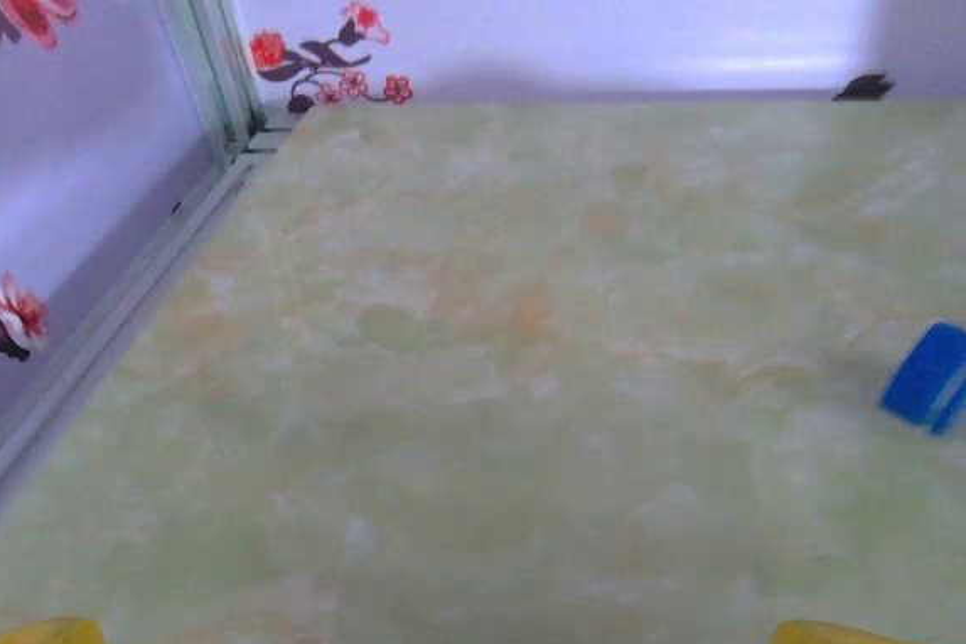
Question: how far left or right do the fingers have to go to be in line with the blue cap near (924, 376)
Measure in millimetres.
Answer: The horizontal offset in the image from the tool tip to the blue cap near (924, 376) is 139 mm right.

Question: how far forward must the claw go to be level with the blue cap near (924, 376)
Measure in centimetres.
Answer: Counting only the direction the gripper points, the blue cap near (924, 376) is ahead of the jaw tips by 10.1 cm.

